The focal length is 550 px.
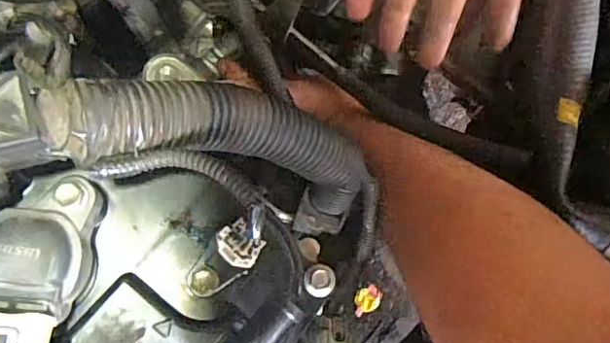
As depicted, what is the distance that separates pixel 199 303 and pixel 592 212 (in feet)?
0.78

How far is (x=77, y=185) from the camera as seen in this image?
0.22 metres

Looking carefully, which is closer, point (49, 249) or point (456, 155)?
point (49, 249)

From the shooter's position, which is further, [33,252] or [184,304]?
[184,304]

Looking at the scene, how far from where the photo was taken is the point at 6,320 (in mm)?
198

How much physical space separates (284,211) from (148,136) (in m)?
0.15

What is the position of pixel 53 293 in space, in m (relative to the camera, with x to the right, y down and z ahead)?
(-0.095, 0.047, 0.206)

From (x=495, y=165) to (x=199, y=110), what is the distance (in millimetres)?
207

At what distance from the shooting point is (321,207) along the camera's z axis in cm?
35.7

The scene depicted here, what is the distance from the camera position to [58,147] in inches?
7.74

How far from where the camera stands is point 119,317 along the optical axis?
0.23 meters

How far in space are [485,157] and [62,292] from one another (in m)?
0.26

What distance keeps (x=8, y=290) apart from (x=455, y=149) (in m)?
0.27

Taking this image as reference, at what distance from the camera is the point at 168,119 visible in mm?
219

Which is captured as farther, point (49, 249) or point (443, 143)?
point (443, 143)

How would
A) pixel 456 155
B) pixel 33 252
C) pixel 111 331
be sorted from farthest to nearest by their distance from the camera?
pixel 456 155 → pixel 111 331 → pixel 33 252

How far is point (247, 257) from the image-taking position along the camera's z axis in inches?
8.85

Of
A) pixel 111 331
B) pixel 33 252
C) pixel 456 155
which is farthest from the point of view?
pixel 456 155

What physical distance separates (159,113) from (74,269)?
0.07 meters

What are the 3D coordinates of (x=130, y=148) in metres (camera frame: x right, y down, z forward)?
(-0.067, -0.009, 0.210)

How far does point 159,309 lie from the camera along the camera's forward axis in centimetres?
23.1

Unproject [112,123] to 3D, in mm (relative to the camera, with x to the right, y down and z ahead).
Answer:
(-72, -18, 205)

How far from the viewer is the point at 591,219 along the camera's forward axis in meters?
0.33
